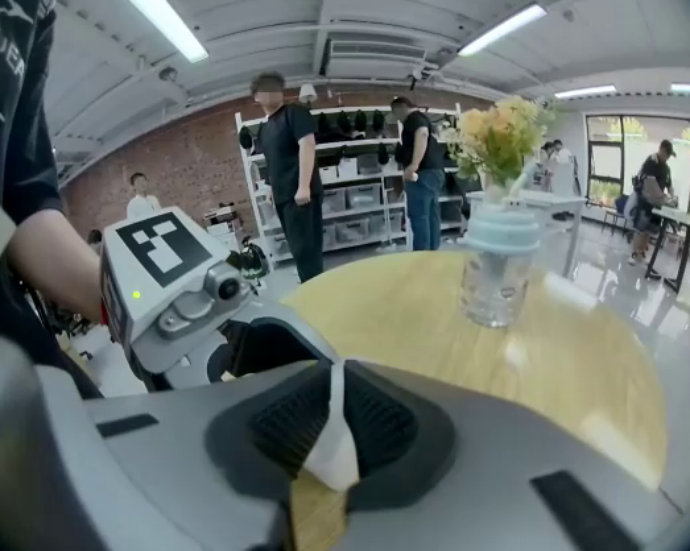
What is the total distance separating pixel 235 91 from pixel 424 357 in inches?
140.57

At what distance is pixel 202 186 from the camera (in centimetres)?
243.8

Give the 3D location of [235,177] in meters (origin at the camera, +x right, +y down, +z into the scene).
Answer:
(-1.622, -1.433, 2.492)

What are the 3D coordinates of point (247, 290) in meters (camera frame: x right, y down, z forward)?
(-0.085, 0.014, 0.162)

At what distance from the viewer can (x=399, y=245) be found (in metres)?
2.735

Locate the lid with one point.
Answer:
[335,442]

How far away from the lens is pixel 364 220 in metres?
2.494

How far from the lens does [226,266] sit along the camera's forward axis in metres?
0.139

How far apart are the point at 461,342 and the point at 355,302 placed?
17.8cm

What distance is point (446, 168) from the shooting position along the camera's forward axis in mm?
2387

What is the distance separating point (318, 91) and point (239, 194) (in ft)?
6.338

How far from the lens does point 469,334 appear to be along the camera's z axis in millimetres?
238

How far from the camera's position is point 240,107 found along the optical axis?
209.8cm

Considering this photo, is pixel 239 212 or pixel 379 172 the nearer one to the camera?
pixel 379 172

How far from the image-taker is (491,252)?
0.197 meters

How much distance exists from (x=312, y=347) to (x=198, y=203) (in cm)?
344.7

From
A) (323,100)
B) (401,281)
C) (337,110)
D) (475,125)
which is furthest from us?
(323,100)

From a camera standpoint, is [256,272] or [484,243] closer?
[484,243]
